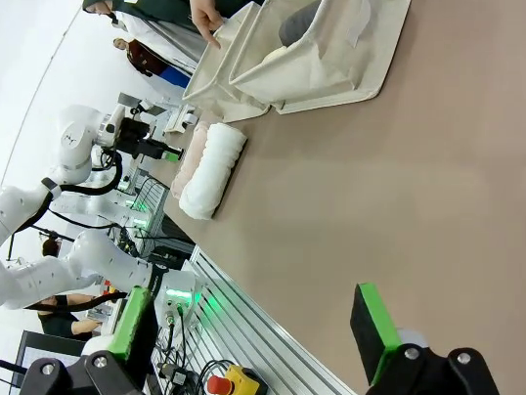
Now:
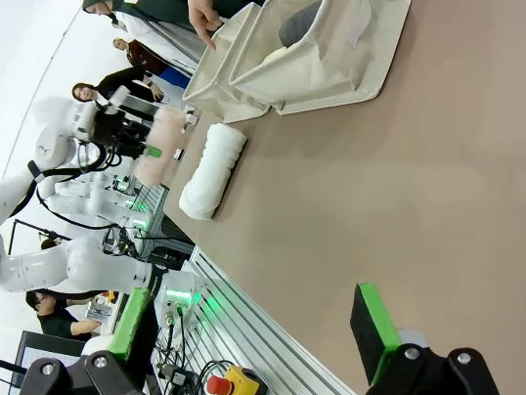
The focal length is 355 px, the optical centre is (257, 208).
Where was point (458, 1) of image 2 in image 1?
[457, 0]
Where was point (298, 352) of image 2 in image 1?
[298, 352]
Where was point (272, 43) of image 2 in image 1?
[272, 42]
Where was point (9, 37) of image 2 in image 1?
[9, 37]
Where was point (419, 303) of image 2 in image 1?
[420, 303]
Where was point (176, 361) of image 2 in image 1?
[176, 360]
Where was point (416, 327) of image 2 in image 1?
[417, 326]
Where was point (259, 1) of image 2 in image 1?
[259, 0]
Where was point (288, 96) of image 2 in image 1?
[288, 95]
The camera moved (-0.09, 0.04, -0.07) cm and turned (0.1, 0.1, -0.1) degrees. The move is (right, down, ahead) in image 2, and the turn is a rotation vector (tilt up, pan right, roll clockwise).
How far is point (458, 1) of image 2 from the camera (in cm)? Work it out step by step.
In image 1: (457, 0)
Lens distortion: too large to triangulate
Depth ≈ 35.1 cm
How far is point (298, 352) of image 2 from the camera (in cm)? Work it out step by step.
In image 1: (298, 352)
Lens distortion: too large to triangulate
Depth ≈ 60.2 cm
